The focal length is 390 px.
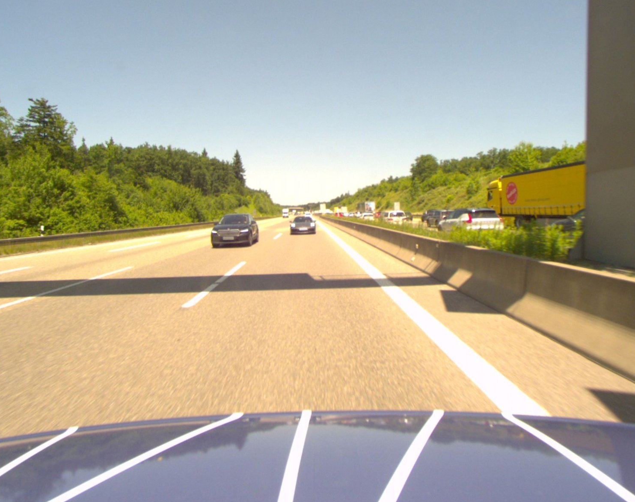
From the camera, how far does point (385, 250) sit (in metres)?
14.1

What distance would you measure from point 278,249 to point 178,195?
4614 centimetres

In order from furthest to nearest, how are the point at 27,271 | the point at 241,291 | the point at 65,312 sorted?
the point at 27,271
the point at 241,291
the point at 65,312

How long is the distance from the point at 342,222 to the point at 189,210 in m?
32.3

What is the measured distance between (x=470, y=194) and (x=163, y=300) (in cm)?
6258

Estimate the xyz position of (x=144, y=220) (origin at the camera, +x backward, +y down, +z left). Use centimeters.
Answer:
(-3967, -325, 1796)

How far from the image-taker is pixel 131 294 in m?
8.50

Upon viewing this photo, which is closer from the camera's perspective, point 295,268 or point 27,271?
point 295,268

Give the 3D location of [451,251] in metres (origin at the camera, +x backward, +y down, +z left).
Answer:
(-8.06, -0.03, -2.72)

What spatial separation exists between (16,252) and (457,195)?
69.1 metres

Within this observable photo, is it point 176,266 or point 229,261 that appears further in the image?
point 229,261

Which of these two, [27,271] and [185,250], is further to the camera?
[185,250]

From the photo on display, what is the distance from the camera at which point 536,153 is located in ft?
193

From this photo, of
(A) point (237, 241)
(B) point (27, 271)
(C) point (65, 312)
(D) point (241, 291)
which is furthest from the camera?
(A) point (237, 241)

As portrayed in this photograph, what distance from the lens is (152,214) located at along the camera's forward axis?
43178mm

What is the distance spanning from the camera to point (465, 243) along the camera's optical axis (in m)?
9.64

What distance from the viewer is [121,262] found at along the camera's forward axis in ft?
47.3

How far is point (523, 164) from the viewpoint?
57290mm

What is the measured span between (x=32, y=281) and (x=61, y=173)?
22.4m

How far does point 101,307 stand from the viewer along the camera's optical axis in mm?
7388

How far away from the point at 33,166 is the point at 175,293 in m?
26.1

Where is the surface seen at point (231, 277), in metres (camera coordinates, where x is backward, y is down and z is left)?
(-10.32, 0.67, 2.28)

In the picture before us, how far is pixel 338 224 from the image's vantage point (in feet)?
121
